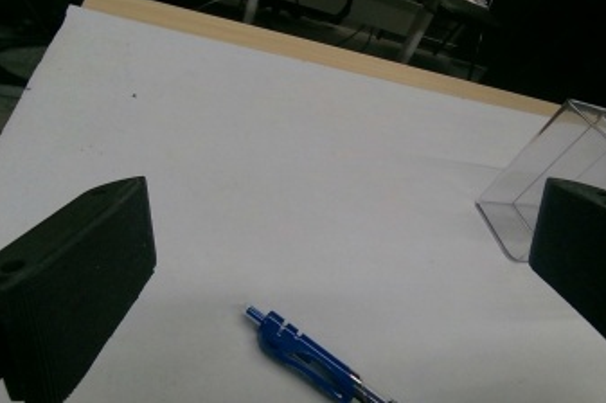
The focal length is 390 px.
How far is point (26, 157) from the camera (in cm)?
20.5
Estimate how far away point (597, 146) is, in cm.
22.9
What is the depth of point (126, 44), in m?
0.306
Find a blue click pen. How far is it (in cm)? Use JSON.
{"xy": [286, 344], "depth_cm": 17.8}
